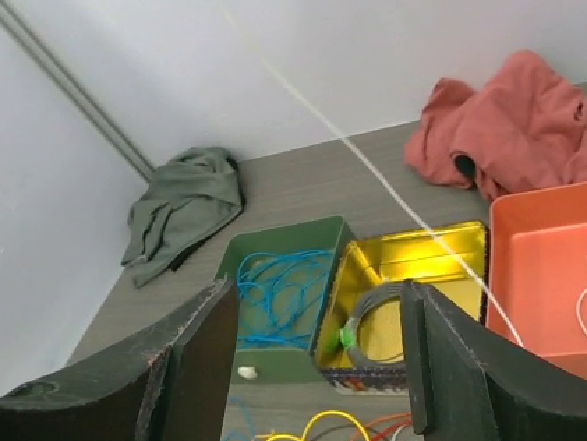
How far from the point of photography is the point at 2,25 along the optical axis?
0.924 meters

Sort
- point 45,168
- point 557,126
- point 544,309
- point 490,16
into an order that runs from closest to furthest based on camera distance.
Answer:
1. point 544,309
2. point 557,126
3. point 490,16
4. point 45,168

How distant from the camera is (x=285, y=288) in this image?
0.717 meters

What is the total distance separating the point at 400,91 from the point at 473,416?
2.503ft

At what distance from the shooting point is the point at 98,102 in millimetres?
1036

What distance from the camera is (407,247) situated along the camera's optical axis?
61.1 centimetres

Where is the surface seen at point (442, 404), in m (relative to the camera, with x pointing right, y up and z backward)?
(0.029, -0.036, -0.105)

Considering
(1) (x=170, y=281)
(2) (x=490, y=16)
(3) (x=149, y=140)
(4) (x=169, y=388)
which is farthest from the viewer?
(3) (x=149, y=140)

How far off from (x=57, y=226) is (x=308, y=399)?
597 mm

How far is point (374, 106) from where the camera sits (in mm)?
839

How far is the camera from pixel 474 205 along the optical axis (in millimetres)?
645

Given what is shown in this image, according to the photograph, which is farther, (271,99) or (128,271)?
(128,271)

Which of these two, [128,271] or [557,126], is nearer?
[557,126]

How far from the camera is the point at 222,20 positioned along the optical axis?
812 mm

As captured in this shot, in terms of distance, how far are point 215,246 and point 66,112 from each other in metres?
0.384

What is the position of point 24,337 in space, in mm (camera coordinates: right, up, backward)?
(-428, -187, -893)

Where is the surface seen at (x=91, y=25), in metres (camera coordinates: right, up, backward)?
(-0.323, 0.312, -0.903)

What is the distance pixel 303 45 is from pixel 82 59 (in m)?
0.412

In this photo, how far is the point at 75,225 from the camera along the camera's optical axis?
99.1 centimetres

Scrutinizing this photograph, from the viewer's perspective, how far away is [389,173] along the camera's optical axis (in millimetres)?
773

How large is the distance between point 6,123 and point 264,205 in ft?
1.441

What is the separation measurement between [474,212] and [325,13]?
34.1 cm
